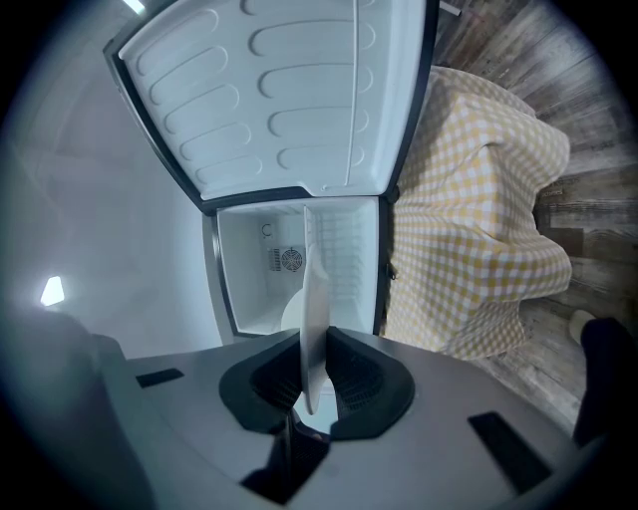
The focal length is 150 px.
What's the range from the camera to the fridge at (289, 264)?
Roughly 57.6 cm.
Determine whether the point at (215, 363) is positioned farther from the camera than the point at (237, 255).
No.
More than 40 cm between the camera and the point at (210, 160)?
No.
Need the camera-distance difference: the point at (245, 182) minus the point at (444, 345).
Roughly 9.4 cm.
